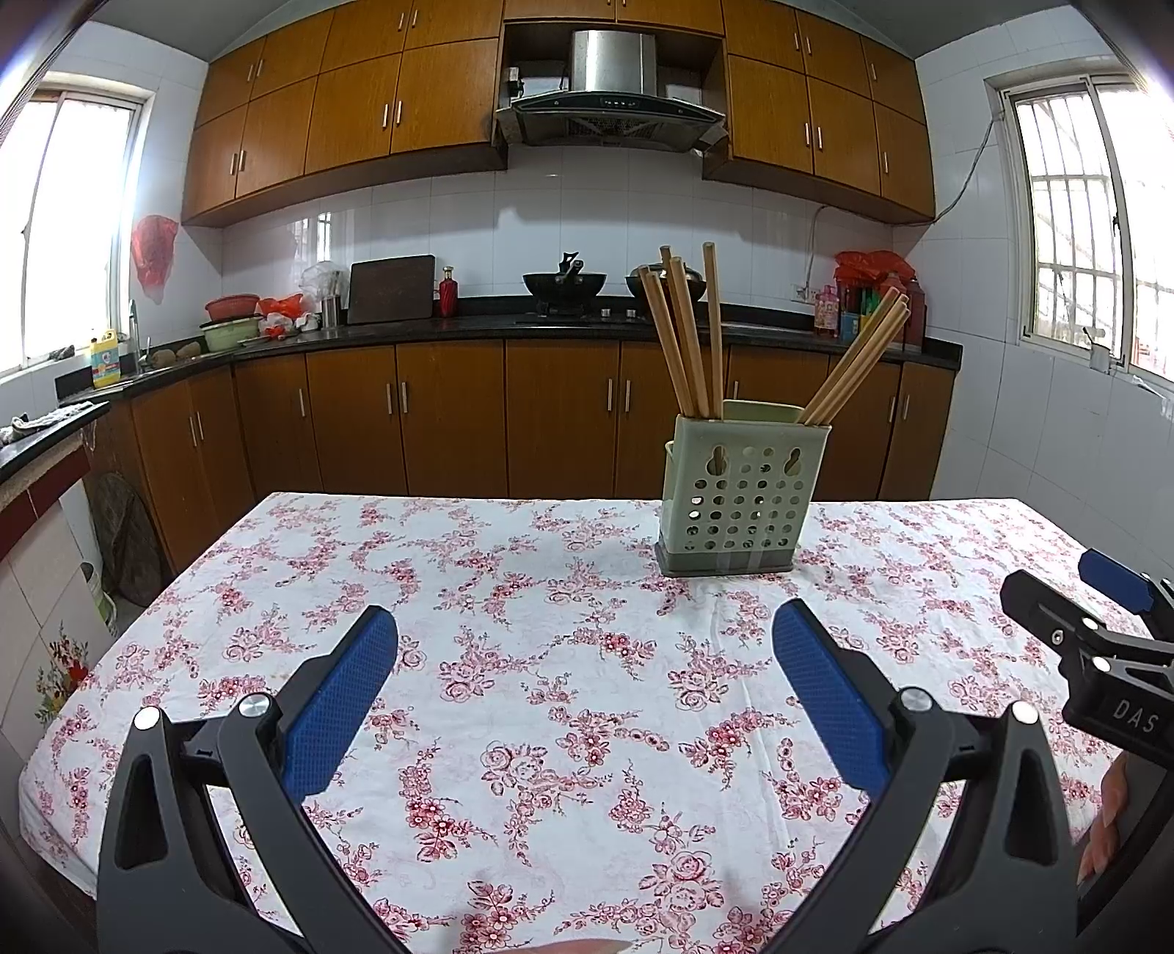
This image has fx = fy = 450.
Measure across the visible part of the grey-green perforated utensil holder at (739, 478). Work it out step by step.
True size ≈ 15.5 cm
Edge pixels: (733, 573), (752, 401)
Size in the image = sqrt((752 - 733)^2 + (573 - 401)^2) = 173 px
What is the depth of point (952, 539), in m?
0.44
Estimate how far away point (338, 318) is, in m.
1.80
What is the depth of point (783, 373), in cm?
149.9
